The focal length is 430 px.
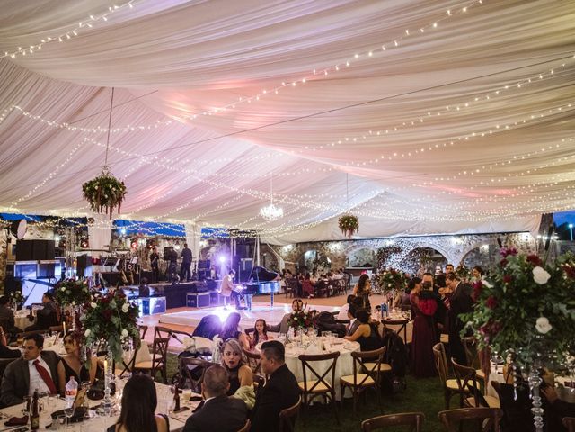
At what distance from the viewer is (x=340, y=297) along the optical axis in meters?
19.1

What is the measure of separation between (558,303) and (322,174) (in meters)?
9.79

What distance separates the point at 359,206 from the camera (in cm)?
1762

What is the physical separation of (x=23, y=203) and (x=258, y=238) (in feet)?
36.8

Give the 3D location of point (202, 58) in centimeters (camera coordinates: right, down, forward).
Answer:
(-74, -137, 374)

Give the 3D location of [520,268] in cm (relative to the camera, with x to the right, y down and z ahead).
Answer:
(145, 33, 267)

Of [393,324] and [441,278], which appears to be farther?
[441,278]

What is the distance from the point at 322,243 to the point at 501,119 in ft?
58.5

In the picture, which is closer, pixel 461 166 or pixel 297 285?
pixel 461 166

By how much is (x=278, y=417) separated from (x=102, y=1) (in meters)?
3.14

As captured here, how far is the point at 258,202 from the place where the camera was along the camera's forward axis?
47.0 ft

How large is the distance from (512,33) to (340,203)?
12.4 m

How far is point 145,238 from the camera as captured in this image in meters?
18.1

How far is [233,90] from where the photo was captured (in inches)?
197

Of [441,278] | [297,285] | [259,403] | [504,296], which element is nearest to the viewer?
[504,296]

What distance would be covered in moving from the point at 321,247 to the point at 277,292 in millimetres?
3432

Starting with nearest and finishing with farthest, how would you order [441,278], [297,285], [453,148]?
[453,148], [441,278], [297,285]

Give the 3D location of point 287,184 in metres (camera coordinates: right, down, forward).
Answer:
(0.01, -0.90, 12.41)

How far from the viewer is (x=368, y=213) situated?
59.3ft

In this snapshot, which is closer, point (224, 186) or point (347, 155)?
point (347, 155)

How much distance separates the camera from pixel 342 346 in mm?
5645

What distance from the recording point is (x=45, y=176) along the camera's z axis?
9203 millimetres

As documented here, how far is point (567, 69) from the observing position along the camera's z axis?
12.3 feet
